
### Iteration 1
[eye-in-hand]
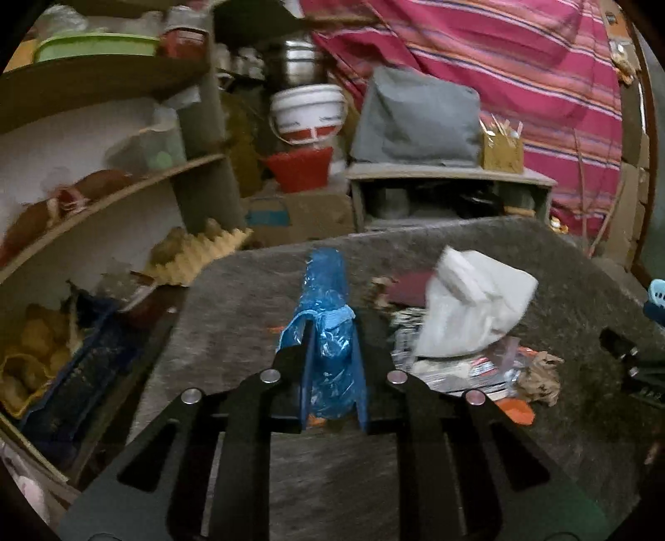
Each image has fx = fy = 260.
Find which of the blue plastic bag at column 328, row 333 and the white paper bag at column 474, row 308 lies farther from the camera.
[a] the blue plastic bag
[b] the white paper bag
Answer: [b] the white paper bag
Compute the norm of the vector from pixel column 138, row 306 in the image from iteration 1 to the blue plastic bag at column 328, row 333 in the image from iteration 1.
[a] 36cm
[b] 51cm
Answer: [b] 51cm
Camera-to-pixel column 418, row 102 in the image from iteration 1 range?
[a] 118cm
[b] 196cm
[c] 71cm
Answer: [c] 71cm

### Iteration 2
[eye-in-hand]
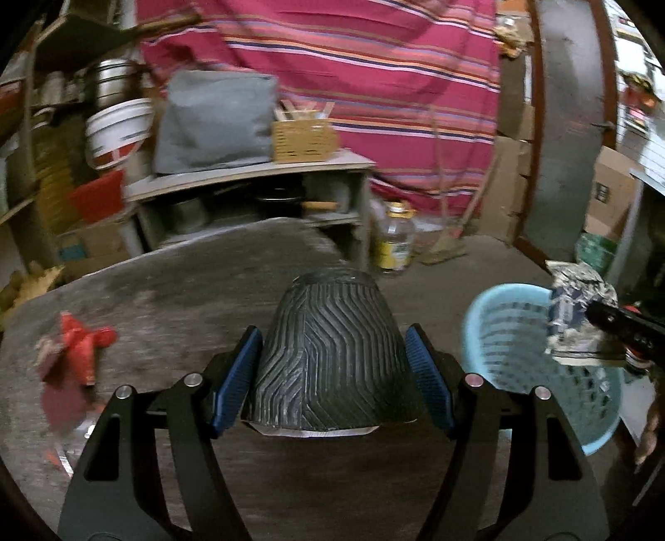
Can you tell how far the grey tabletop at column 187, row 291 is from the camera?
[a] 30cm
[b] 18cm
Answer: [a] 30cm
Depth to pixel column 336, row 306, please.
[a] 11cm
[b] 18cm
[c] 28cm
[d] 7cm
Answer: [a] 11cm
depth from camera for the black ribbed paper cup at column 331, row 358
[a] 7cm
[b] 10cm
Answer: [b] 10cm
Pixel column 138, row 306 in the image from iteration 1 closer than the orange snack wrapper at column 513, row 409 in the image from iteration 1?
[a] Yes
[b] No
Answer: [b] No

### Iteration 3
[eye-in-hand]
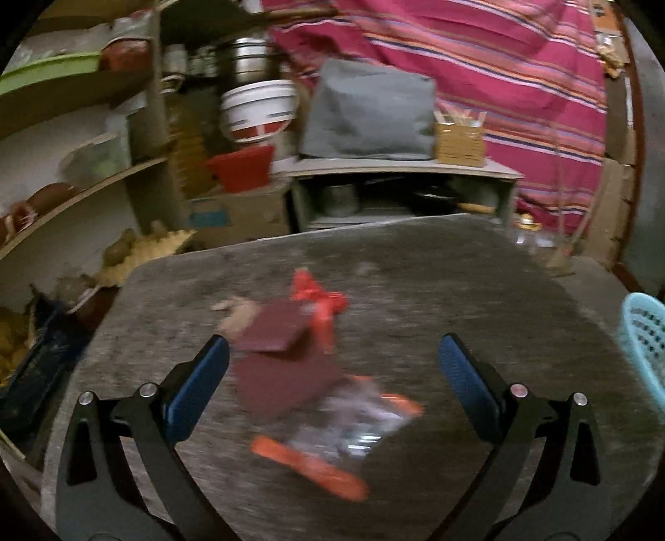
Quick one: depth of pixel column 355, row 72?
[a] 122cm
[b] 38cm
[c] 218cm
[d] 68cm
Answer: [d] 68cm
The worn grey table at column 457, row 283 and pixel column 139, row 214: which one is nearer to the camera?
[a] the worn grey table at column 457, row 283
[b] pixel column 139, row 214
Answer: [a] the worn grey table at column 457, row 283
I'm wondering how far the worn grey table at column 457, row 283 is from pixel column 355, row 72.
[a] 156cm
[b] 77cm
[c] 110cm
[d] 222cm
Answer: [b] 77cm

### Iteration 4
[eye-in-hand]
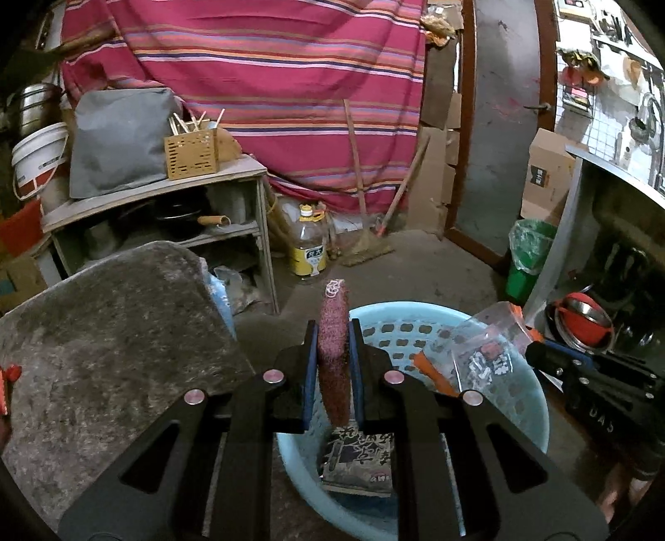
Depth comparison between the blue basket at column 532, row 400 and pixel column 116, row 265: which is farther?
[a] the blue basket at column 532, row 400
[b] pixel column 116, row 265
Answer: [b] pixel column 116, row 265
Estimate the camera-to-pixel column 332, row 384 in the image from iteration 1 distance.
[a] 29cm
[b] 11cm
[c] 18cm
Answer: [b] 11cm
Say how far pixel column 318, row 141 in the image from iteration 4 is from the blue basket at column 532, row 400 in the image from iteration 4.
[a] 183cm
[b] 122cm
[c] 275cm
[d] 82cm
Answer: [b] 122cm

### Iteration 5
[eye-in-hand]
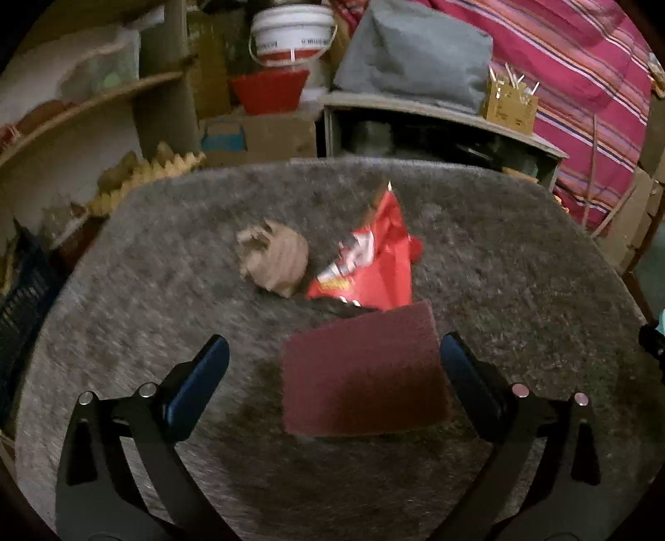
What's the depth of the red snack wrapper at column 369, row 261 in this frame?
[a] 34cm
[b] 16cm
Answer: [b] 16cm
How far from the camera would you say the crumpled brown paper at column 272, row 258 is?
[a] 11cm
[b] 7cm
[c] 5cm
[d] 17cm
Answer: [d] 17cm
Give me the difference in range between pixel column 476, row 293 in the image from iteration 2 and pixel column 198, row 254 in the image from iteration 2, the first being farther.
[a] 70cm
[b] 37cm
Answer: [a] 70cm
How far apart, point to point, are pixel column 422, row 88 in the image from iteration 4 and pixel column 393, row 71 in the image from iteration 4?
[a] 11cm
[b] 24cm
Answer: [b] 24cm
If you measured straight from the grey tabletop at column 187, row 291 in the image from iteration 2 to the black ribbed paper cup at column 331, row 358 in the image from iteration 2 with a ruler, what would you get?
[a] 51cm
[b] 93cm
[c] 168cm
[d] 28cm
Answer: [d] 28cm
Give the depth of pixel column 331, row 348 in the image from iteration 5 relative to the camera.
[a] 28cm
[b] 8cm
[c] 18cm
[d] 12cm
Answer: [d] 12cm
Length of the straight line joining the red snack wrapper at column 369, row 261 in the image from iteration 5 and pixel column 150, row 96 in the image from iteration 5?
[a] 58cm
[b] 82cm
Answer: [b] 82cm
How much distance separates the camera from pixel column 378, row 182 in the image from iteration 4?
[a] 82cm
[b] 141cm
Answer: [b] 141cm
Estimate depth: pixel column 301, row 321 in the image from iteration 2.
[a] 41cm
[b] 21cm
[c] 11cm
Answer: [c] 11cm
